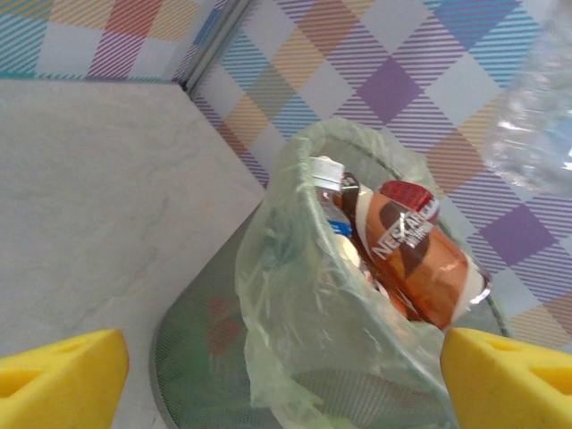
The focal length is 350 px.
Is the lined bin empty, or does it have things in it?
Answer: It has things in it, including bottles.
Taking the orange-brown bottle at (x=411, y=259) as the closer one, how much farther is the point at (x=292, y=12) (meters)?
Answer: 0.440 m.
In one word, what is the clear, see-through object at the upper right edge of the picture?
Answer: Bottle
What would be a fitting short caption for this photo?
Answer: Gripper over a bin of discarded bottles
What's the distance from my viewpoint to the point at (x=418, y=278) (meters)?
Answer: 0.242 m.
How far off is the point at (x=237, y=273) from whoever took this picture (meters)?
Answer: 0.254 m.
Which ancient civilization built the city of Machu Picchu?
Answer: The Inca
